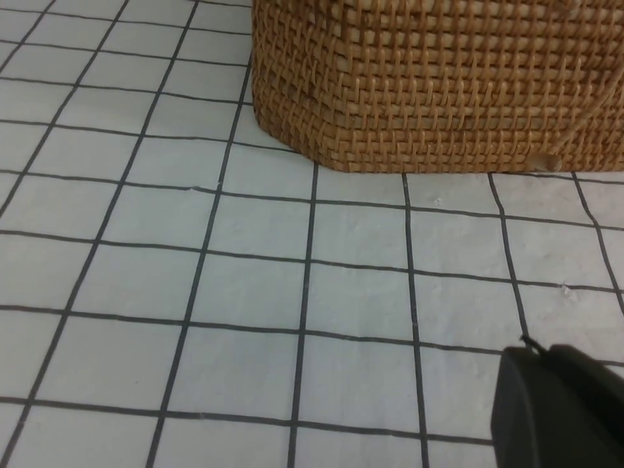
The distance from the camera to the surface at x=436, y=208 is 11.8 inches.
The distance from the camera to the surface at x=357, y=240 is 11.0 inches.
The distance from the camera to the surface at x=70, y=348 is 8.9 inches.
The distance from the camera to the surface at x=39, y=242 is 10.3 inches.
